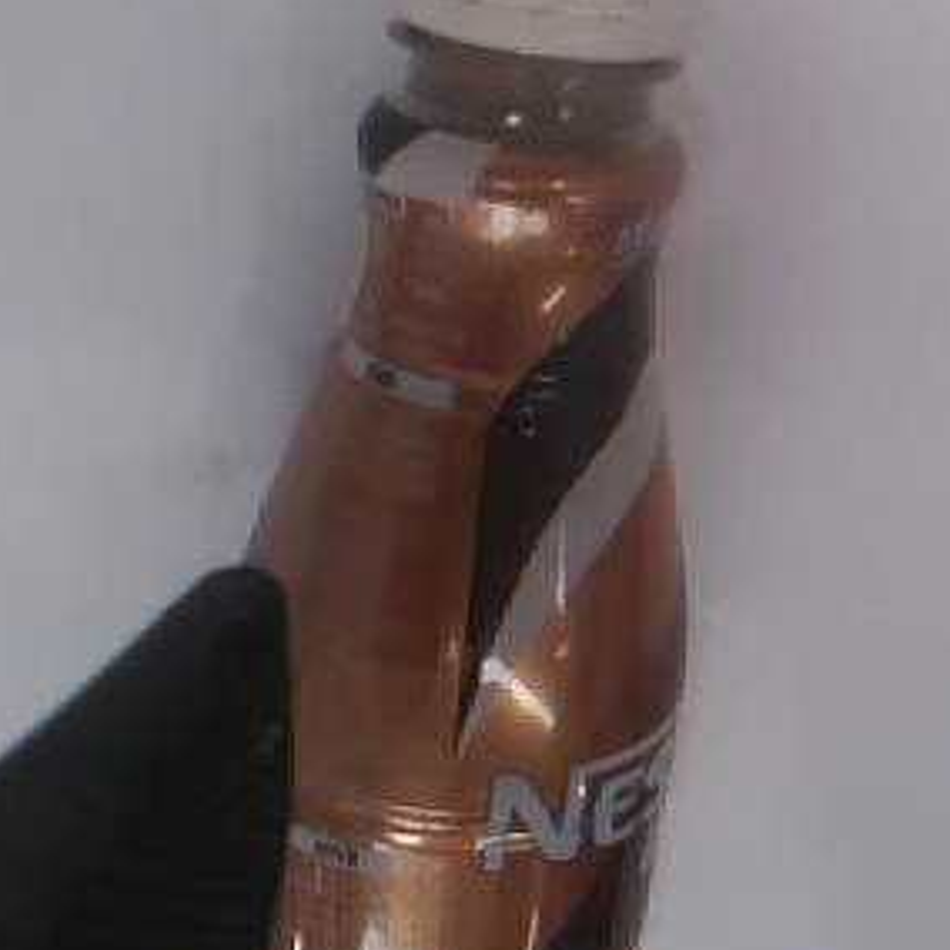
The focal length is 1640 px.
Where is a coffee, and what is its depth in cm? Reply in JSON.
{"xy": [503, 603], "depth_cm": 18.0}
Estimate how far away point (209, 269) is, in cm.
22.0
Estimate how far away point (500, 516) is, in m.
0.179
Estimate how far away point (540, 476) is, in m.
0.180
